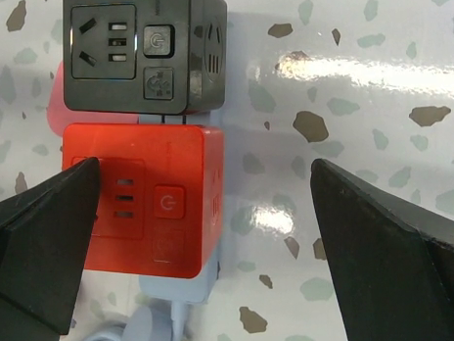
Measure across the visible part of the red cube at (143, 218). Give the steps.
Real span: about 5.9 cm
Endpoints: (143, 124), (143, 274)
Span in pixels = 274 - 124 = 150 px
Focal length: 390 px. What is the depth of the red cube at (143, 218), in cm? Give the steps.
Distance from the camera = focal length * real span / span in pixels = 390 * 5.9 / 150 = 15.3 cm
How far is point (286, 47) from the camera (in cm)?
22.4
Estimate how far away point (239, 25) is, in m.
0.23
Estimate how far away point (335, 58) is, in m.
0.22
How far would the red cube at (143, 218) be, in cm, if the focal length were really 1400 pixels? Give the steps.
Distance from the camera = focal length * real span / span in pixels = 1400 * 5.9 / 150 = 55.1 cm
